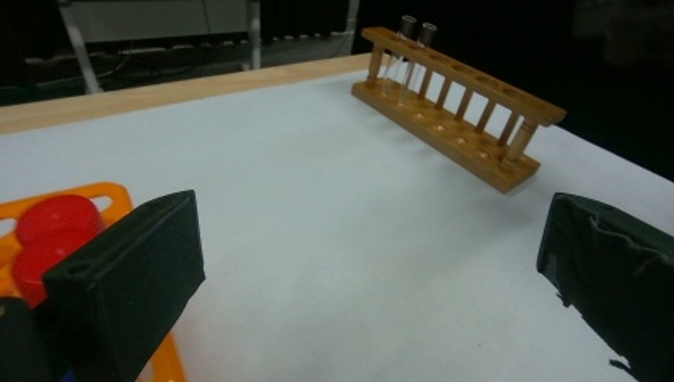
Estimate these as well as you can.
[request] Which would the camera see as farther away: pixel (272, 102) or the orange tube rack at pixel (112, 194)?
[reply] Pixel (272, 102).
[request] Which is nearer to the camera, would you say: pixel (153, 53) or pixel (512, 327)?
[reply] Pixel (512, 327).
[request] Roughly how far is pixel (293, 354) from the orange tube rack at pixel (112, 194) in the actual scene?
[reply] 145 millimeters.
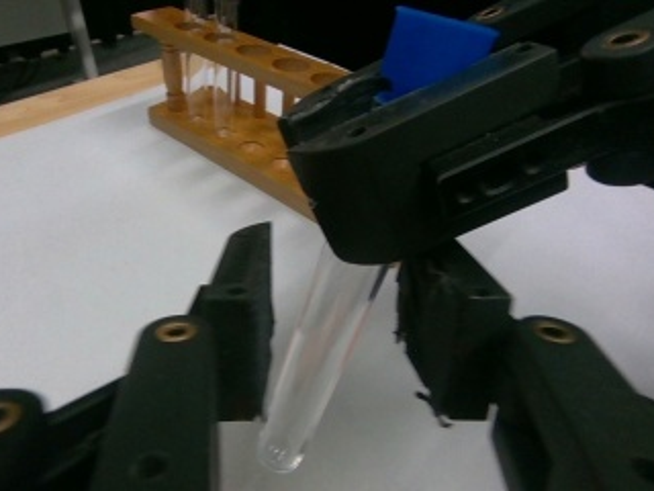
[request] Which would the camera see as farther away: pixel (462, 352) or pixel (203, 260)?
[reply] Pixel (203, 260).
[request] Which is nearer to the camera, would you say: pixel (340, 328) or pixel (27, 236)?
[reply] Pixel (340, 328).
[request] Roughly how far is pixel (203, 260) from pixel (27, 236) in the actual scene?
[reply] 109 millimeters.
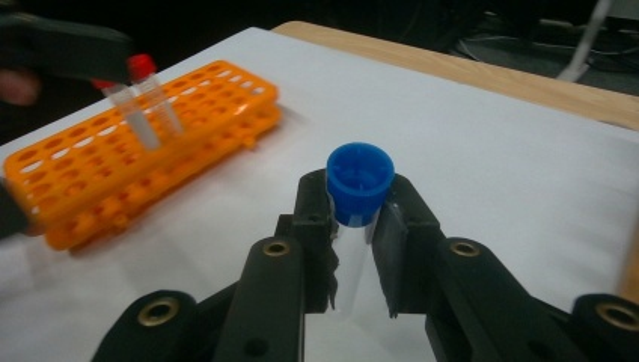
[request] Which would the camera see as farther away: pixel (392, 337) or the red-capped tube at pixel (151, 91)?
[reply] The red-capped tube at pixel (151, 91).
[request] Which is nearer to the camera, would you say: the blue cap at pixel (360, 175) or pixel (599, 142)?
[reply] The blue cap at pixel (360, 175).
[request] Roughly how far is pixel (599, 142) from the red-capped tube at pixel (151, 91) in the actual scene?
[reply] 387 millimeters.
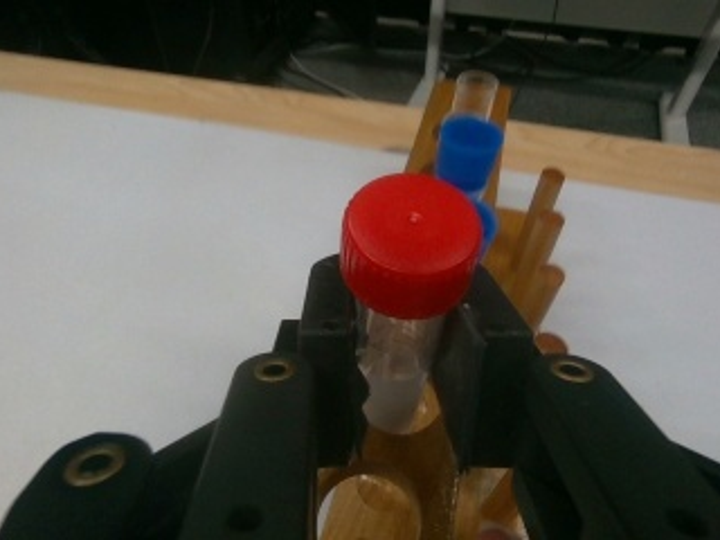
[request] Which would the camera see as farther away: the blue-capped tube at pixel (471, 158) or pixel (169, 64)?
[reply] Pixel (169, 64).
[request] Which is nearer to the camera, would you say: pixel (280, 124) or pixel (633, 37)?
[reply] Pixel (280, 124).
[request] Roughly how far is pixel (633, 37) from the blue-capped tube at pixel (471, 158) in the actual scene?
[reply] 2067 millimeters.
